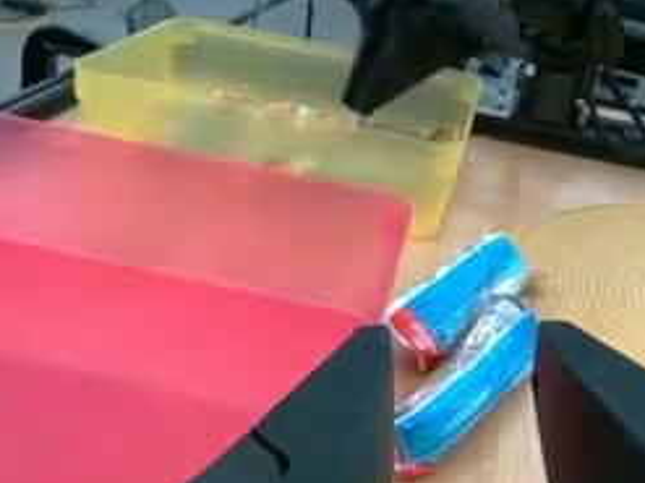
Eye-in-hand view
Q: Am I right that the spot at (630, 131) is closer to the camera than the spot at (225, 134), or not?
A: No
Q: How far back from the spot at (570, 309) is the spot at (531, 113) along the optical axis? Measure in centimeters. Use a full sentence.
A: Along the viewing axis, the spot at (531, 113) lies beyond the spot at (570, 309) by 25.9 centimeters.
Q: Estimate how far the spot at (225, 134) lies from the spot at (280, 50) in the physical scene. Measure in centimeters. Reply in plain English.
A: Straight-line distance, the spot at (280, 50) to the spot at (225, 134): 20.2 centimeters.
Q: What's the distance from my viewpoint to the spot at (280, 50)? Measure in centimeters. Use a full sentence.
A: The camera sees the spot at (280, 50) at a depth of 70.4 centimeters.
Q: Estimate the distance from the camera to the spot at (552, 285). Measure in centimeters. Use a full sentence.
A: The picture puts the spot at (552, 285) at a depth of 48.2 centimeters.
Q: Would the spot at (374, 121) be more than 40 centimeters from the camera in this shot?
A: Yes
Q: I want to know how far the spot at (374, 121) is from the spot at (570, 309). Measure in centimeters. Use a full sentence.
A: Between the spot at (374, 121) and the spot at (570, 309), the distance is 26.8 centimeters.
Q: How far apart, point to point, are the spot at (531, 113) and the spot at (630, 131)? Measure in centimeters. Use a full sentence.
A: Measured in 3D, the distance from the spot at (531, 113) to the spot at (630, 131) is 8.8 centimeters.
